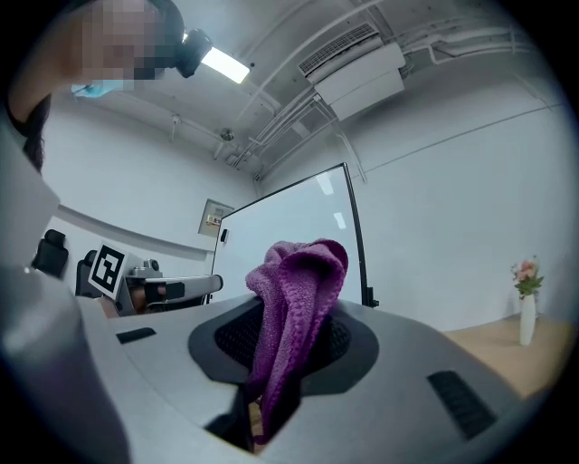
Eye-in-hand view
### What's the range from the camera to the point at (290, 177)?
2059 mm

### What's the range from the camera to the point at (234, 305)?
73 mm

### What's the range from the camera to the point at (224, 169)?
2230 mm

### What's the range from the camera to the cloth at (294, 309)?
65 mm

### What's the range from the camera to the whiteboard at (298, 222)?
706 mm

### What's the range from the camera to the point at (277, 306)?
76 mm

